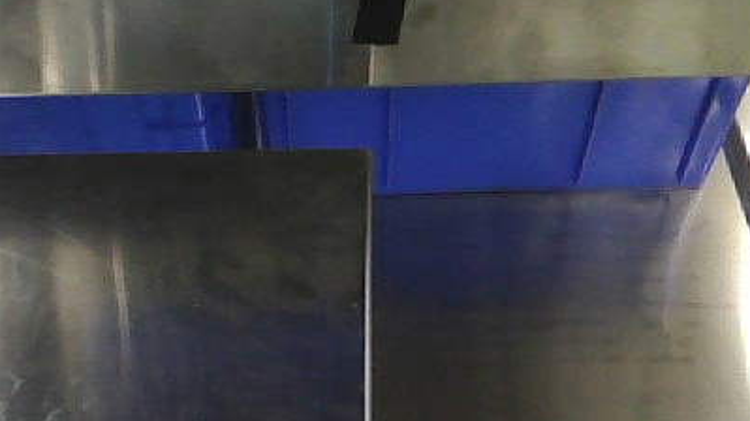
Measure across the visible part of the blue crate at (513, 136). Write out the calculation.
Actual span ≈ 44.1 cm
Edges: (266, 142), (724, 132)
Span in pixels = √((724 − 266)² + (142 − 132)²) = 458 px
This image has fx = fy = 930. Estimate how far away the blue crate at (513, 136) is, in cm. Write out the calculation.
Distance = focal length × actual span / span in pixels = 930 × 44.1 / 458 = 89.5 cm
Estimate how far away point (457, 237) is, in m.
0.970
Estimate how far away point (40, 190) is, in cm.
44.6
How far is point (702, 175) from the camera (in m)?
0.952
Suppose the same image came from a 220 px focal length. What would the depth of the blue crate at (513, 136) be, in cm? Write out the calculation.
Distance = focal length × actual span / span in pixels = 220 × 44.1 / 458 = 21.2 cm
